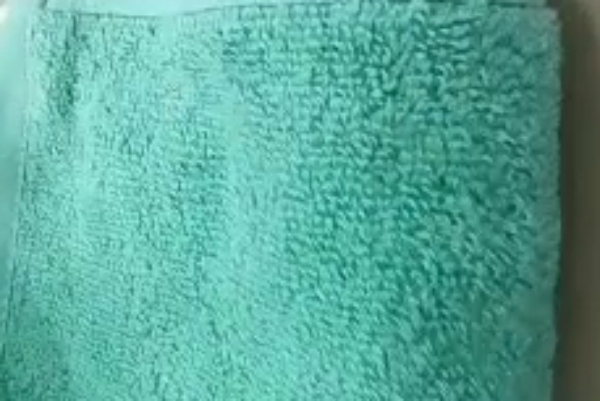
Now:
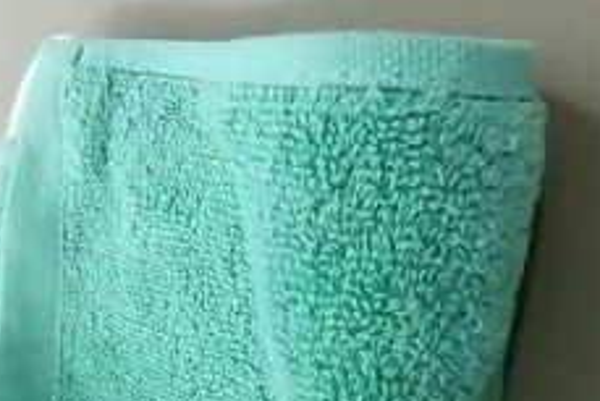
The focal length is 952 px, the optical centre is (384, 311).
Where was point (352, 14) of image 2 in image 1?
out of view
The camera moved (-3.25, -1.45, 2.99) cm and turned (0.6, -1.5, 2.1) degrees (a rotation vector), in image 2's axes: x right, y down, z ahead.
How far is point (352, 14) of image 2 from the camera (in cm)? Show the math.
In image 1: out of view, so can't triangulate
Depth ≈ 17.2 cm
